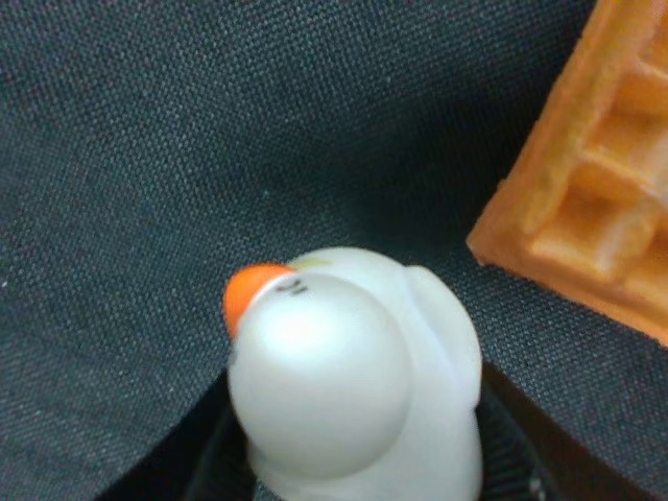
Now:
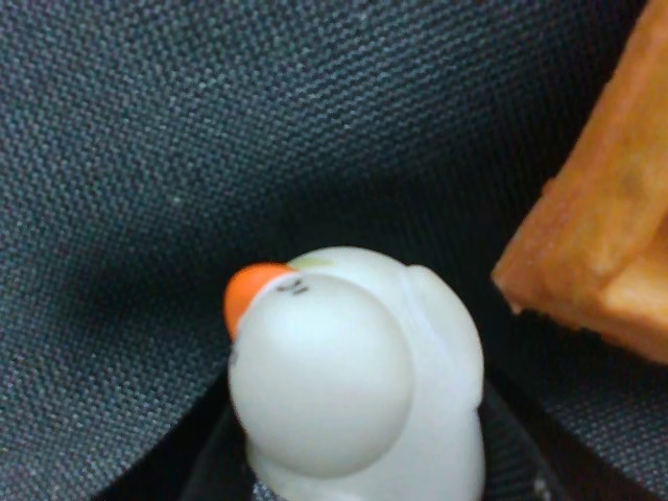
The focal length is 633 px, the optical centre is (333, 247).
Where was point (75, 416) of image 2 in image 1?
[187, 337]
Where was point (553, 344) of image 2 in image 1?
[512, 299]
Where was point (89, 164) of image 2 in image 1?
[209, 168]
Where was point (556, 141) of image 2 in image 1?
[512, 160]
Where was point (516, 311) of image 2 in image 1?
[480, 265]
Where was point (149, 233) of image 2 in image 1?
[244, 214]
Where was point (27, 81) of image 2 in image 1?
[174, 115]
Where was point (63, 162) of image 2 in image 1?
[192, 166]
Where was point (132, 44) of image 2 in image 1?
[241, 93]
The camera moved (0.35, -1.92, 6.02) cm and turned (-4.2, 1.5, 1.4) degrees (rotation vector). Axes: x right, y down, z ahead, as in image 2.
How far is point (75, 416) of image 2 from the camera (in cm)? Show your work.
Match in image 1: (187, 337)
Lens distortion: small
With the camera's turn undone = (187, 337) rotated by (4.2, -1.5, -1.4) degrees = (172, 294)
Shift in y = 294 − 416 = -122 px
Pixels from centre = 294 − 247 = 47 px
Depth = (focal length × move down − pixels from centre × move ahead) / shift = (633 × (-1.92) − 47 × 6.02) / (-122) = (-1215.36 − 282.94) / (-122) = -1498.3 / (-122) = 12.3 cm
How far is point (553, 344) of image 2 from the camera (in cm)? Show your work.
Match in image 1: (512, 299)
Lens distortion: small
With the camera's turn undone = (512, 299) rotated by (4.2, -1.5, -1.4) degrees = (494, 248)
Shift in y = 248 − 344 = -96 px
Pixels from centre = 248 − 247 = 1 px
Depth = (focal length × move down − pixels from centre × move ahead) / shift = (633 × (-1.92) − 1 × 6.02) / (-96) = (-1215.36 − 6.02) / (-96) = -1221.38 / (-96) = 12.7 cm
